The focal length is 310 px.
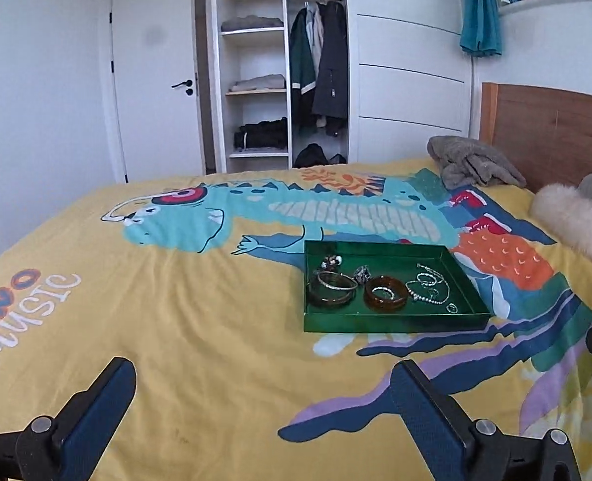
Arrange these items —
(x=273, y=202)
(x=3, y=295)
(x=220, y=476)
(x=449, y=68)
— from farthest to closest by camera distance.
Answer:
(x=449, y=68)
(x=273, y=202)
(x=3, y=295)
(x=220, y=476)

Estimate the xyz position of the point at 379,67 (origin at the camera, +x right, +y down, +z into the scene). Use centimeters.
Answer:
(46.5, -93.6, 141.1)

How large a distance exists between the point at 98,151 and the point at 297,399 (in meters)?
2.52

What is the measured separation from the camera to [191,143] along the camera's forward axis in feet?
6.57

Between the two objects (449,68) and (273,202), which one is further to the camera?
(449,68)

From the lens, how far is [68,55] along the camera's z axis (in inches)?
57.64

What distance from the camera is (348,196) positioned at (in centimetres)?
92.9

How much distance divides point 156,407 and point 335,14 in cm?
186.4

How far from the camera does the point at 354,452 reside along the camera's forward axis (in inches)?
9.96

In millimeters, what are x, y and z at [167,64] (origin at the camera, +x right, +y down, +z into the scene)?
(-858, -1283, 1763)

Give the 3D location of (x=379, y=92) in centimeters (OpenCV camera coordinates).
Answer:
(46.6, -80.3, 147.6)

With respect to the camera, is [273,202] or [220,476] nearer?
[220,476]

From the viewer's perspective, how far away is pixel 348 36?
4.441ft

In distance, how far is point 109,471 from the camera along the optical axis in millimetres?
197

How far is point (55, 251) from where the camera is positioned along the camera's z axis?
0.63 metres

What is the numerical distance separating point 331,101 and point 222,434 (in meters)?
1.62

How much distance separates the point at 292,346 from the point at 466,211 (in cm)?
67.2

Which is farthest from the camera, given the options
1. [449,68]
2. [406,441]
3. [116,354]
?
[449,68]

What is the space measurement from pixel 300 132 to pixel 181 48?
104.1 cm

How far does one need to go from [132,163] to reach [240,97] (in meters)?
1.10

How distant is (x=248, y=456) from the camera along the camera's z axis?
0.814 ft

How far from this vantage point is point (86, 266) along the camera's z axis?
0.56 m
